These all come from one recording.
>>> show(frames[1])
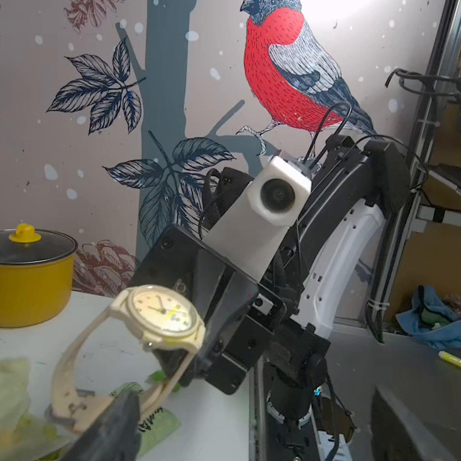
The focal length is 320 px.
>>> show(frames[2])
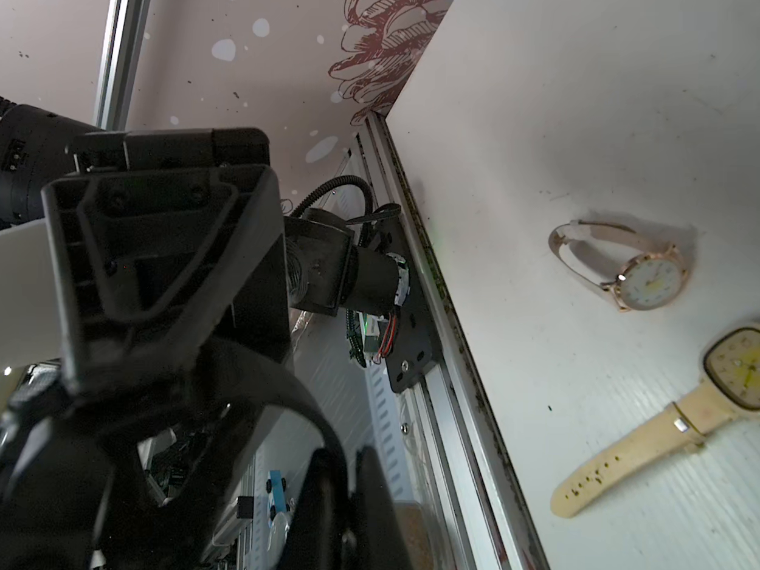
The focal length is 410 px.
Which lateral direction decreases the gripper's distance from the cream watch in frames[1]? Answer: left
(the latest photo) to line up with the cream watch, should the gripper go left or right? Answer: right
